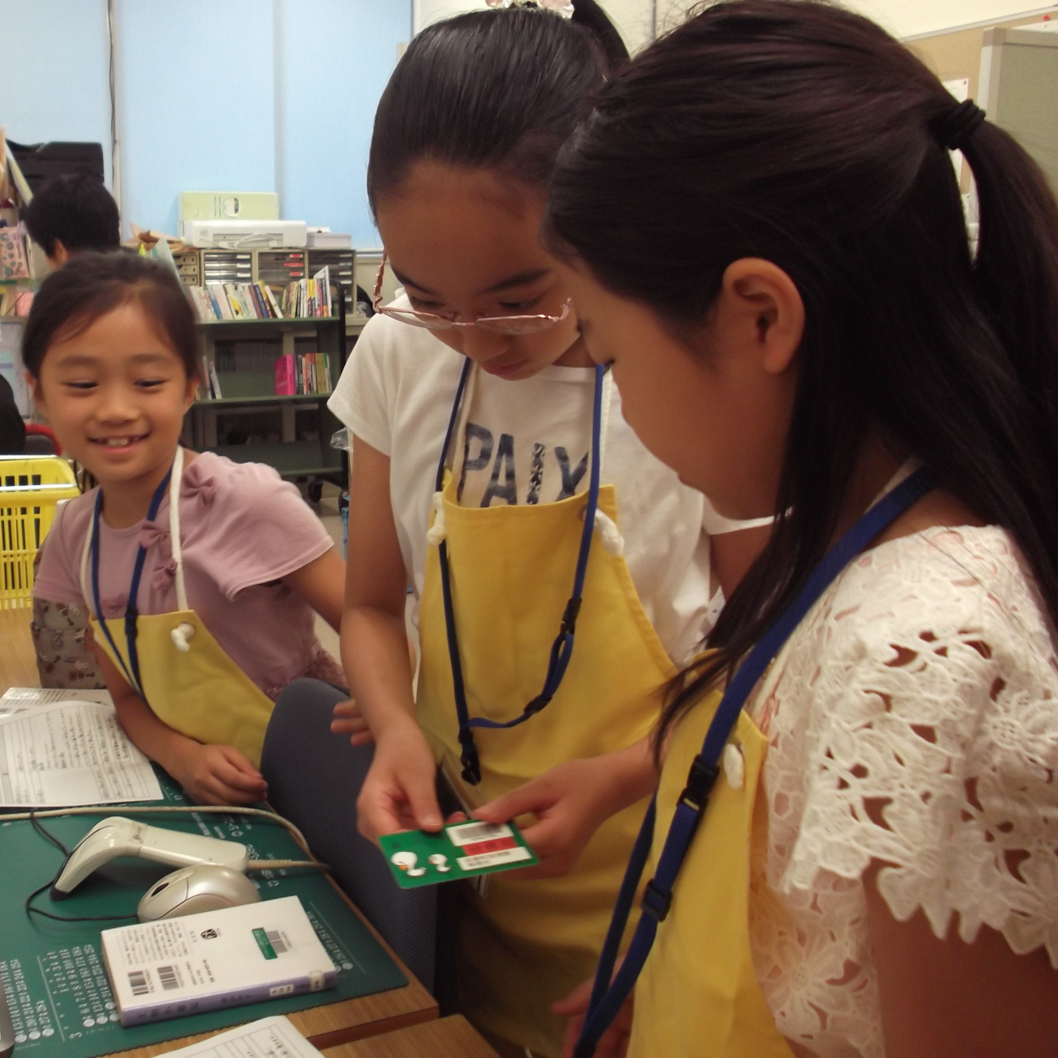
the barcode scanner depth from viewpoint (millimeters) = 1114
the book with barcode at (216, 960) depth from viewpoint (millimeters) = 987
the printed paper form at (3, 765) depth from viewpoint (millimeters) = 1356
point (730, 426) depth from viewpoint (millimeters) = 785
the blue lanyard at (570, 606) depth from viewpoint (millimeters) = 1094
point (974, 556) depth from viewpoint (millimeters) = 716
